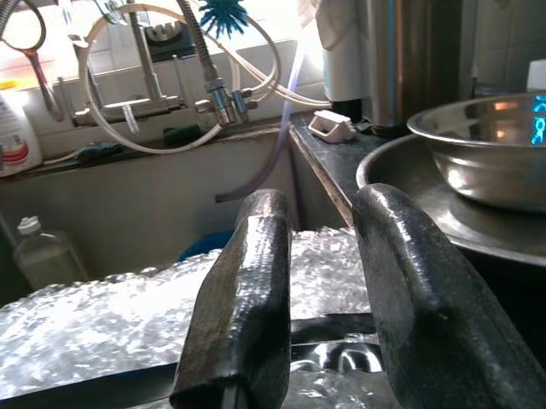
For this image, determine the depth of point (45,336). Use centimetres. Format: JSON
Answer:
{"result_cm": 14.5}
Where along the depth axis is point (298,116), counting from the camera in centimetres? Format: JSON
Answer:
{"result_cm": 55.3}
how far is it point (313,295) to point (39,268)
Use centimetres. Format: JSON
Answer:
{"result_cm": 57.0}
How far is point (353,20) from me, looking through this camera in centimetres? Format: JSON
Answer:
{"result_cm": 42.0}
